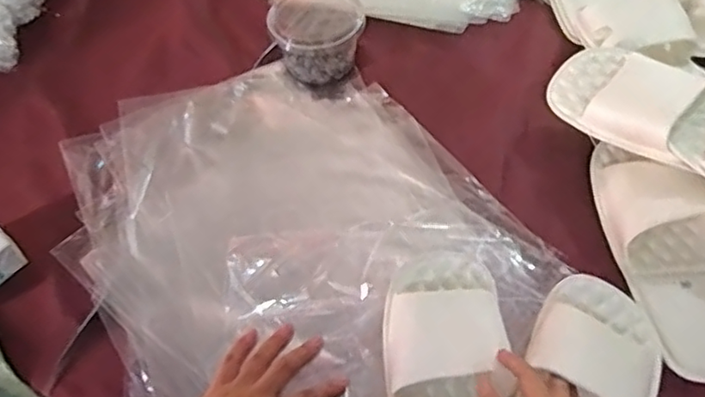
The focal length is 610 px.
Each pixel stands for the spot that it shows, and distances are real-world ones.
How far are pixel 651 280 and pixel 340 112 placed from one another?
381 millimetres

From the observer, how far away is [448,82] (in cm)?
74.5

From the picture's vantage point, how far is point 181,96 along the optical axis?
73.9 cm

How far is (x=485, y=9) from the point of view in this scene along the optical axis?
0.796m

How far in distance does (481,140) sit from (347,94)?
177 millimetres

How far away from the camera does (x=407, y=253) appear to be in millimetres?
624

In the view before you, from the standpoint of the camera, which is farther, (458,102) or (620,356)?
(458,102)

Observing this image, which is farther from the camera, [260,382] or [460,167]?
[460,167]

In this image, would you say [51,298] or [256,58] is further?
[256,58]

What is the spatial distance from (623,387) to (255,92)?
0.504m

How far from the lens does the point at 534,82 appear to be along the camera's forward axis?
0.733m

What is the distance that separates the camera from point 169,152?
2.325ft

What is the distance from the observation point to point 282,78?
0.770 metres

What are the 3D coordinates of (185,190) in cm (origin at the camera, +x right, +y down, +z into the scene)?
(-18.2, -0.9, 67.0)

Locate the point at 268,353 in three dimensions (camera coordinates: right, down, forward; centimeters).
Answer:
(-7.7, 14.3, 57.5)

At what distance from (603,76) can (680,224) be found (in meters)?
0.173

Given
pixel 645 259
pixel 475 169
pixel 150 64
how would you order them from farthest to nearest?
pixel 150 64 > pixel 475 169 > pixel 645 259

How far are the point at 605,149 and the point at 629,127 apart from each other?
52 mm

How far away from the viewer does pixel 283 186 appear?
2.225ft

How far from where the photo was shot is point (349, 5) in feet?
2.395

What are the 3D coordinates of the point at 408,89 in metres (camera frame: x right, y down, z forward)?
(0.069, -0.133, 0.746)

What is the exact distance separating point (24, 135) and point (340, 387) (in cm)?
48.3

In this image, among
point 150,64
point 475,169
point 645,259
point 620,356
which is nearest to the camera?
point 620,356
